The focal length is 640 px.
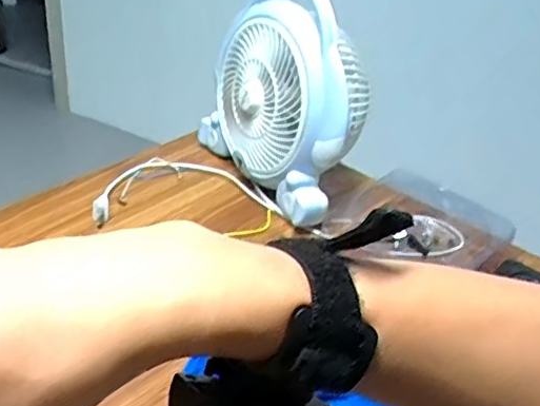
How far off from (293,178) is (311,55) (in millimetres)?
146

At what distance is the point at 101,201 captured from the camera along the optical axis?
767mm

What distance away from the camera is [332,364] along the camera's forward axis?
228 mm

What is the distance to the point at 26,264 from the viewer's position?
19.8 cm

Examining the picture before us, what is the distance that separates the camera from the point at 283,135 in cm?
76.9

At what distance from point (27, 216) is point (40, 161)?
131.8 cm

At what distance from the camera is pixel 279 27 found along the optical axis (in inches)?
30.04

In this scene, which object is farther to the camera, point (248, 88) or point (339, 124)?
point (248, 88)

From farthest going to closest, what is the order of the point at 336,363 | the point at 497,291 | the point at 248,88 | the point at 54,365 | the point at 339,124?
the point at 248,88 → the point at 339,124 → the point at 497,291 → the point at 336,363 → the point at 54,365

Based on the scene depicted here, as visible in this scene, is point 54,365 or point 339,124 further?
point 339,124

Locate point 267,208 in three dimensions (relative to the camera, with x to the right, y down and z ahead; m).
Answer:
(-0.003, 0.007, 0.816)

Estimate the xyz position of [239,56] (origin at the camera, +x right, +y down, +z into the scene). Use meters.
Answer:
(-0.040, -0.191, 0.829)

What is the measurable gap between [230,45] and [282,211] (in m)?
0.241

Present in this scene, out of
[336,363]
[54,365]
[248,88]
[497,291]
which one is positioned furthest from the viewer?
[248,88]

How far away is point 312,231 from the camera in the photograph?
0.777 meters

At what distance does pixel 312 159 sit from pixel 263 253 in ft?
1.700

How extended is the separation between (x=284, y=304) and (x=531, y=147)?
57.0 centimetres

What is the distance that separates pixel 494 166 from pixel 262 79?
1.048 feet

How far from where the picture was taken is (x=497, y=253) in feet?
2.580

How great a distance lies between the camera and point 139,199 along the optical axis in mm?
808

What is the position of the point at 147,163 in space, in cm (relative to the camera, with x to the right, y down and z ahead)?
(-16.9, -5.4, 87.4)

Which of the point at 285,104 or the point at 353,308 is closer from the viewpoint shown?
the point at 353,308

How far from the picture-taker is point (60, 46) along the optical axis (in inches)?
108.69
